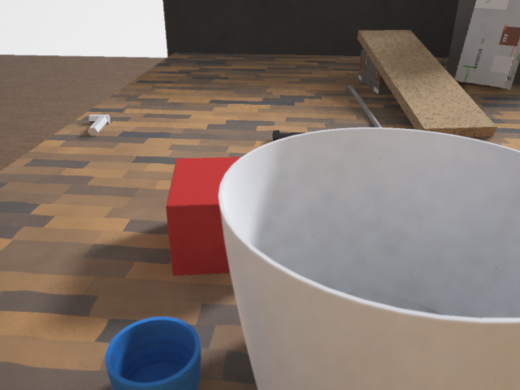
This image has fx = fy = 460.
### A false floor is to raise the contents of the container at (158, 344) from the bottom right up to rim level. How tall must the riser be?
2.0 cm

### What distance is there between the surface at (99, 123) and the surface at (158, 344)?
30.3 cm

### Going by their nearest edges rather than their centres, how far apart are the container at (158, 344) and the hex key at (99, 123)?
28.8 cm

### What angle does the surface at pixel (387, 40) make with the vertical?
76 degrees

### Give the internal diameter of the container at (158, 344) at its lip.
2.9 cm

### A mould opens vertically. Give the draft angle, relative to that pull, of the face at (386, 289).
11 degrees

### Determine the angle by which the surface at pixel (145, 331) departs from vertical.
2 degrees

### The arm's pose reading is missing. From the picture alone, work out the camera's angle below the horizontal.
27 degrees

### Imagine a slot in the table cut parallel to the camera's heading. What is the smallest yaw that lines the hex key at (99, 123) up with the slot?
2 degrees

